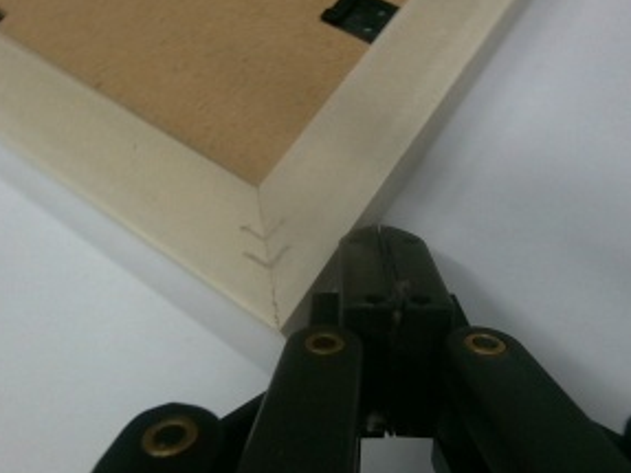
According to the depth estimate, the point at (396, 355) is 8.0 centimeters from the camera.
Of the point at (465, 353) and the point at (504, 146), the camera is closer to the point at (465, 353).
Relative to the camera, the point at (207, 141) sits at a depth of 16.9 centimeters.
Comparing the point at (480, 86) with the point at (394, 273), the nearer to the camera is the point at (394, 273).
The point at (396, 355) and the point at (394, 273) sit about 1.5 centimeters from each other.
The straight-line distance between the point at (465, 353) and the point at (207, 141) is 12.6 centimeters.
